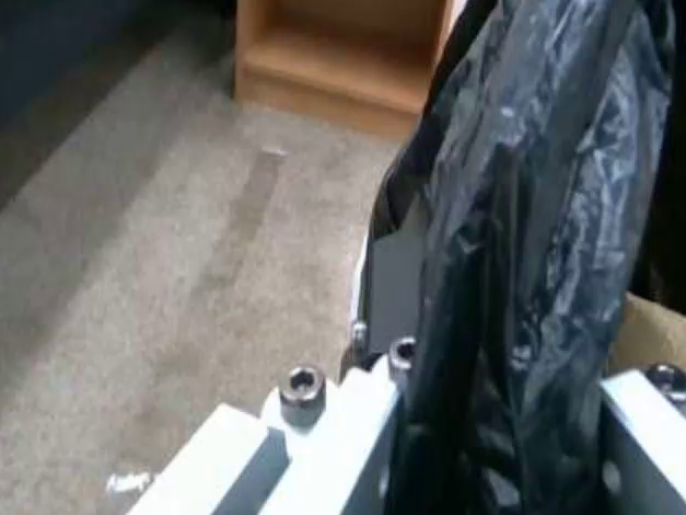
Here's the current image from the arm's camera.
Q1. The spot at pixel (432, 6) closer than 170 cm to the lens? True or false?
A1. true

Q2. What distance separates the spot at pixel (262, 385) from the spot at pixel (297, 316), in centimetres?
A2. ~10.0 cm

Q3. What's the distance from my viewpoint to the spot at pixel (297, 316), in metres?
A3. ~0.710 m

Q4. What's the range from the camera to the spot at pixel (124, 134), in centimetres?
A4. ~94.0 cm

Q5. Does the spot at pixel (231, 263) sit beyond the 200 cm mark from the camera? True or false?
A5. false

